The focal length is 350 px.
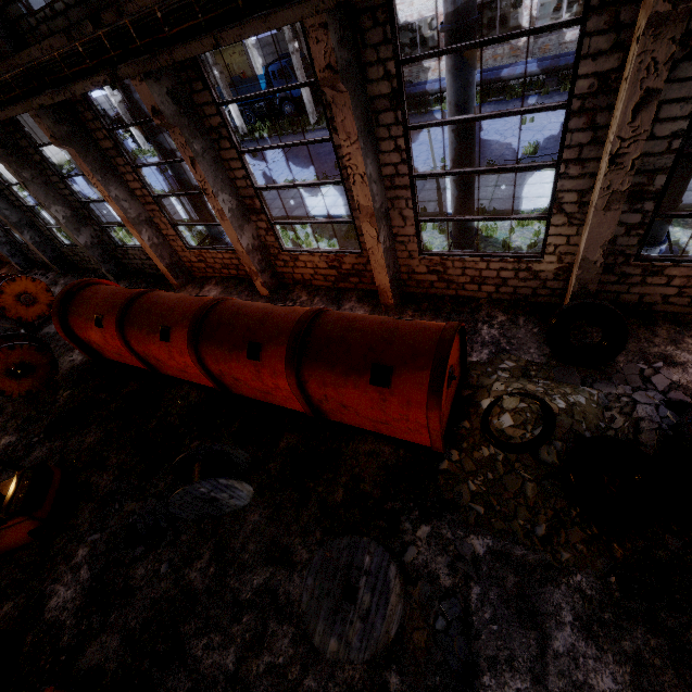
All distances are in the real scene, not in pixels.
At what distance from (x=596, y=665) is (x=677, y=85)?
8209 mm

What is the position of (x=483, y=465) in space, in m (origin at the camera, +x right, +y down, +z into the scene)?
(2.55, 2.20, 6.42)

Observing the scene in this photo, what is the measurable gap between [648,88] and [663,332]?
16.4 ft

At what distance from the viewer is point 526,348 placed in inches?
319

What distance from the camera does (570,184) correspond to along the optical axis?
21.5ft

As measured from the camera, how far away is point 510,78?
62.9 feet

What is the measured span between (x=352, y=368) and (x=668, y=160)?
6.32 meters

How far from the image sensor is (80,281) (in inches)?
451

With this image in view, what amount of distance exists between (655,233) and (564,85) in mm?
16114

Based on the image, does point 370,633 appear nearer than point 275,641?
Yes

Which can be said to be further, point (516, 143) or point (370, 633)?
point (516, 143)

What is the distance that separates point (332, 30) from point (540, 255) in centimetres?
597

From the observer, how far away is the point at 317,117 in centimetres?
2577

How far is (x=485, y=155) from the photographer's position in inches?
623

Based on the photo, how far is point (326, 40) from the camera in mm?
5521

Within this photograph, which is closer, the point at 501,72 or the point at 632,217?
the point at 632,217

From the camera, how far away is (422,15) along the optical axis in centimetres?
2026

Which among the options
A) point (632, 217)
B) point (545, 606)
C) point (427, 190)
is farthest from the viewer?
point (427, 190)

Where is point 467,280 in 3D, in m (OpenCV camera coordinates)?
(3.20, -1.72, 9.16)

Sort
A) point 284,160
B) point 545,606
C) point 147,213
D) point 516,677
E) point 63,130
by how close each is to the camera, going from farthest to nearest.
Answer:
point 284,160 → point 147,213 → point 63,130 → point 545,606 → point 516,677

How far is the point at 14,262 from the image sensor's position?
1946 centimetres

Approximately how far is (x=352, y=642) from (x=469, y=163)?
30.6ft

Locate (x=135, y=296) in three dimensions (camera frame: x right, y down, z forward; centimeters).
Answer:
(-608, -145, 1002)
